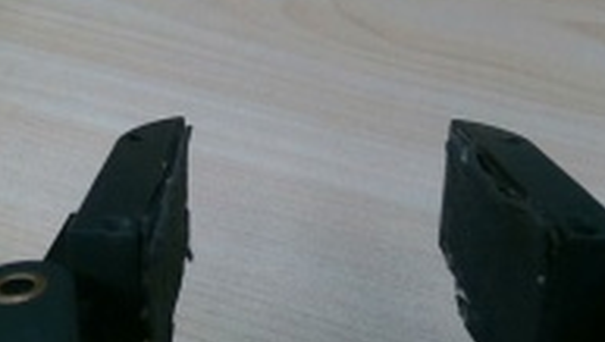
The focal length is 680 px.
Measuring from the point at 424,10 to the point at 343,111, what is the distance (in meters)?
0.043

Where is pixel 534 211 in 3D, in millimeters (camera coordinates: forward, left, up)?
(75, -25, -4)

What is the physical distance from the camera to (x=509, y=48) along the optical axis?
18.6cm

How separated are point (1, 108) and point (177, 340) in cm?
8.4

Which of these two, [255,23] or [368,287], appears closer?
[368,287]

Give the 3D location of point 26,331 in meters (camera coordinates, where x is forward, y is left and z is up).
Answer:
(0.060, 0.025, -0.014)

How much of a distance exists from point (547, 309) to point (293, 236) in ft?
0.284

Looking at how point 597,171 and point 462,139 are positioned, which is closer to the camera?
point 462,139

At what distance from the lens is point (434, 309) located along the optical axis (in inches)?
5.72

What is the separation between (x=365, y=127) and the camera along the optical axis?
0.565 ft

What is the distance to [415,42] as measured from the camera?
0.615 feet

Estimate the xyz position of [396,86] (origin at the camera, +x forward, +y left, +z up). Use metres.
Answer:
(0.179, -0.024, 0.022)

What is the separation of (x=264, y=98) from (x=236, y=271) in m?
0.049

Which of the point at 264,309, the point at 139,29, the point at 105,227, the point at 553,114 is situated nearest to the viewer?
the point at 105,227

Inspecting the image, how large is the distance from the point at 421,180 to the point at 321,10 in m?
0.062

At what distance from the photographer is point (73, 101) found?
0.587 feet

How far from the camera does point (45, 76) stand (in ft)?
0.605

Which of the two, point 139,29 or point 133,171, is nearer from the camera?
point 133,171

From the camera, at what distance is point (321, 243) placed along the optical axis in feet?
0.506

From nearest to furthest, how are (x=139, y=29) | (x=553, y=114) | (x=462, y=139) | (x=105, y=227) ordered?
(x=105, y=227), (x=462, y=139), (x=553, y=114), (x=139, y=29)

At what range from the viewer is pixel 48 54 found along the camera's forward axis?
18.9 centimetres

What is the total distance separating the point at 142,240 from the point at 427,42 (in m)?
0.134

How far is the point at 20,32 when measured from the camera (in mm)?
194
